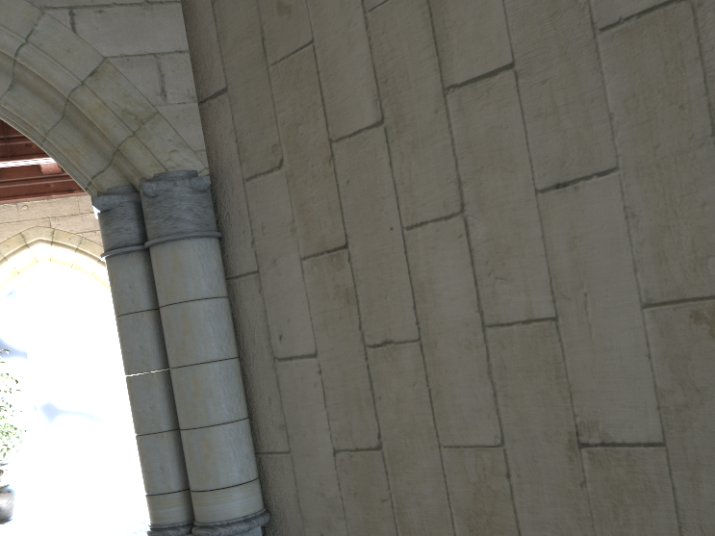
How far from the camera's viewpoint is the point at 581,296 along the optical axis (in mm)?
2187

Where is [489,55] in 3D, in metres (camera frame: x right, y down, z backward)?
(0.36, -0.57, -2.36)

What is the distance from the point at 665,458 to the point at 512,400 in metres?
0.47

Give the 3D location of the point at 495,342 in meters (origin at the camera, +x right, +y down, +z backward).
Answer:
(0.39, 0.21, -2.40)

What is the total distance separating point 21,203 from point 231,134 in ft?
19.9

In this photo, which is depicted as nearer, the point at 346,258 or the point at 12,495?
the point at 346,258

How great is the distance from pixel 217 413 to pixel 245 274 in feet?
1.74

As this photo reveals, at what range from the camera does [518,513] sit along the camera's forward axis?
237 cm

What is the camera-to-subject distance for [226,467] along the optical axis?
309 centimetres

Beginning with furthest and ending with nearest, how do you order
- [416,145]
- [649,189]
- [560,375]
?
[416,145], [560,375], [649,189]

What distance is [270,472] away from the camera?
3214 mm

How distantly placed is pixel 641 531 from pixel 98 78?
7.88ft

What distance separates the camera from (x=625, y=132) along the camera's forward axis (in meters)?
2.08

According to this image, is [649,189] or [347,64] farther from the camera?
[347,64]

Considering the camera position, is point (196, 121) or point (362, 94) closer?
point (362, 94)

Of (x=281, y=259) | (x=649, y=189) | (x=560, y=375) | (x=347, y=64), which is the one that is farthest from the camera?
(x=281, y=259)

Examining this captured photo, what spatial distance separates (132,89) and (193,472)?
1.42m

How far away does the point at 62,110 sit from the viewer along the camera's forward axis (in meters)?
3.26

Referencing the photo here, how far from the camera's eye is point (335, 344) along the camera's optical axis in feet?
9.51

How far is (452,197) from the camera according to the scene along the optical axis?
2.48 meters

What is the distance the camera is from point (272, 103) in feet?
10.0

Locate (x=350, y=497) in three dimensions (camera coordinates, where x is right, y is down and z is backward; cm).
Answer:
(-2, 79, -289)

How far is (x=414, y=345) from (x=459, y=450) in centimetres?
35
